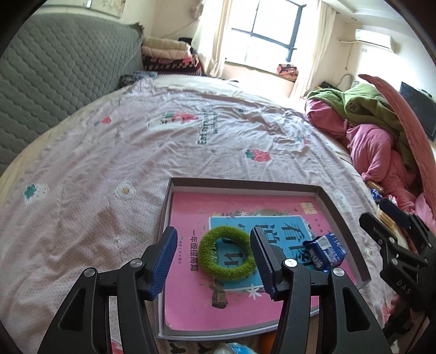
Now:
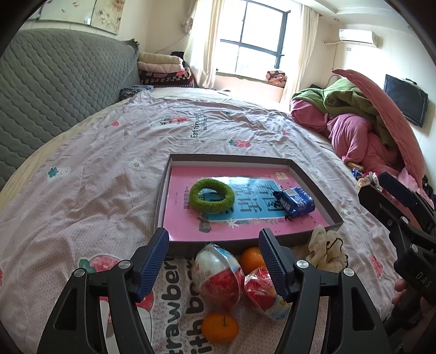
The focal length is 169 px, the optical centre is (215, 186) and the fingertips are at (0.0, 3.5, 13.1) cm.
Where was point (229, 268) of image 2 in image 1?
out of view
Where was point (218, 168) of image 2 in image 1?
[234, 198]
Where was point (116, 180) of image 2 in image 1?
[99, 218]
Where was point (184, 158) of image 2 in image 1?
[190, 183]
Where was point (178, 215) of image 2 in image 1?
[183, 280]
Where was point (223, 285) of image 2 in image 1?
out of view
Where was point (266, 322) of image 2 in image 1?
out of view
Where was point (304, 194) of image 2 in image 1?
[337, 245]
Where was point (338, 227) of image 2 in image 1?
[365, 284]
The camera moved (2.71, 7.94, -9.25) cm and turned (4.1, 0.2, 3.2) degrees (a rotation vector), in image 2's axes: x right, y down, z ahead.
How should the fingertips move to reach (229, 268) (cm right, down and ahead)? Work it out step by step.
Same point in image 1: out of view, so can't triangulate
Depth: about 14.7 cm
Right of the camera: about 1.4 cm
Down from the camera: about 7.8 cm
From the fingertips = (right, down, depth) - fingertips = (1.4, 7.8, 14.7) - (0.0, 3.5, 13.1) = (1.4, 4.3, 1.6) cm
Between the fingers? no
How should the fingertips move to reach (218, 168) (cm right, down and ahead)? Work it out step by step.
Same point in image 1: (234, 198)
Lens distortion: small
Corrected for the turn = (234, 198) rotated by (-4.1, -0.2, -3.2) degrees = (235, 209)
Parallax in y = 209 - 168 = 41 px
Pixels from centre = 209 - 186 = 23 px
Depth = (focal length * move down - pixels from centre * move ahead) / parallax = (169 * 7.94 - 23 * (-9.25)) / 41 = (1341.86 - (-212.75)) / 41 = 1554.61 / 41 = 37.9 cm
Right of the camera = (x - centre x) * depth / focal length = (218 - 215) * 37.9 / 169 = 0.7 cm
Down from the camera = (y - centre y) * depth / focal length = (168 - 186) * 37.9 / 169 = -4.0 cm
From the fingertips = (right, down, depth) - fingertips = (0.7, -4.0, 37.9) - (0.0, 3.5, 13.1) = (0.7, -7.5, 24.8) cm
Between the fingers? no
